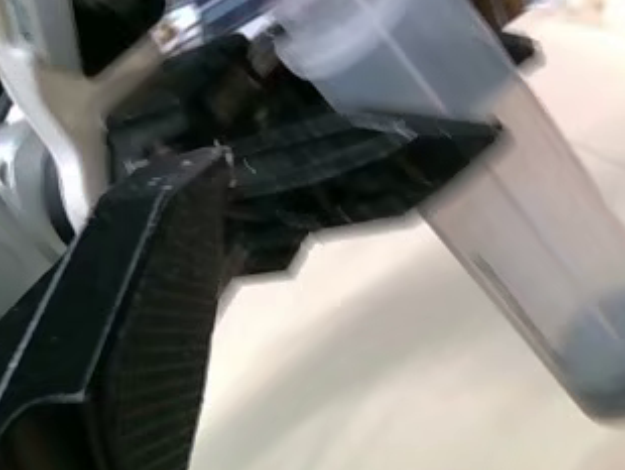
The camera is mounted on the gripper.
Q: Is pixel x=414, y=396 more in the foreground than pixel x=331, y=39? Format: JSON
A: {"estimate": false}
Q: Could you work out the distance between pixel x=414, y=396 and pixel x=353, y=200? Report lengths in mm. A rough figure will do. Format: JSON
A: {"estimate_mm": 290}
Q: camera to pixel x=583, y=3 distance pls
Report lengths in mm. A rough figure will do. Format: JSON
A: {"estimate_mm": 644}
Q: Give me the direct distance from pixel x=583, y=3 to pixel x=275, y=253. Report lengths in mm. A rough figure will do. Format: JSON
A: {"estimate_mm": 553}
